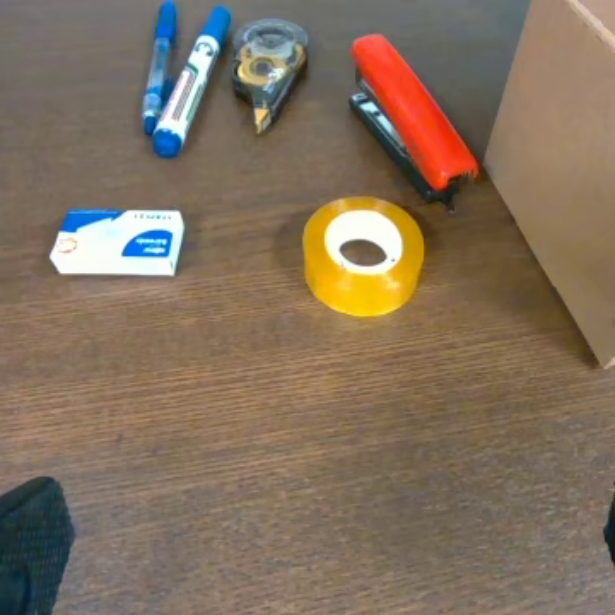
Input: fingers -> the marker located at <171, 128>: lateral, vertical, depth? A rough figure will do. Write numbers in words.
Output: Ninety-one millimetres to the left, then twenty-nine millimetres up, then two hundred thirty millimetres forward.
